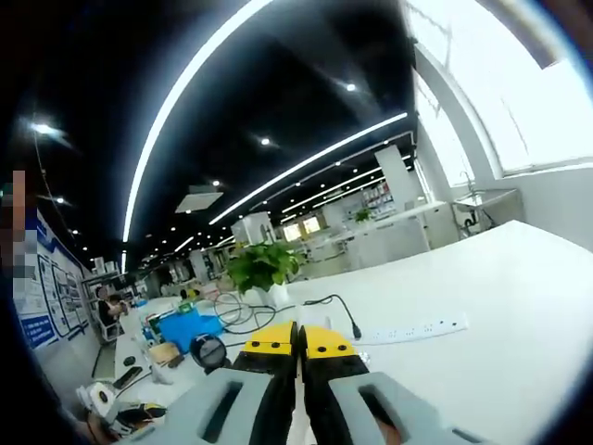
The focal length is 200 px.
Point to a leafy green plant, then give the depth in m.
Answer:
[262,264], 0.819 m

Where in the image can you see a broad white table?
(482, 306)

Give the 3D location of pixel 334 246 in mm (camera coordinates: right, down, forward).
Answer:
(593, 381, 4280)

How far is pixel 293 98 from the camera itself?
2.411 m

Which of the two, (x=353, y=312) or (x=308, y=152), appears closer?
(x=353, y=312)

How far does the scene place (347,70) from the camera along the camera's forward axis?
205.6 cm

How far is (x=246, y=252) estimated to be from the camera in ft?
2.775

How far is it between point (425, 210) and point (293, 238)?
10.678 ft

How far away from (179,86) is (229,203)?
12.976 feet

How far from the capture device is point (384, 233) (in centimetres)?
102.7

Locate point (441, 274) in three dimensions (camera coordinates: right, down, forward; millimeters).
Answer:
(435, 150, 521)

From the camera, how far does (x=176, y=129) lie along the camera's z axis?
1.983 meters

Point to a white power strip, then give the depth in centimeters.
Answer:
(414,329), 34.2 centimeters

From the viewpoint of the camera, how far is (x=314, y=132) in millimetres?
3408

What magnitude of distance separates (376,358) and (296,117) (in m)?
3.305

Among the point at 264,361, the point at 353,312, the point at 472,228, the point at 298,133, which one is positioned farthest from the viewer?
the point at 298,133

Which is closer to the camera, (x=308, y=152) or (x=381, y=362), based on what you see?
(x=381, y=362)

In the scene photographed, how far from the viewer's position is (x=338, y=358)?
0.218 feet

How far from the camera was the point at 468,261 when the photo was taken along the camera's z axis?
1.613 feet

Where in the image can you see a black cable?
[348, 315]

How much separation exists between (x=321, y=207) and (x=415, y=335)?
4913 mm
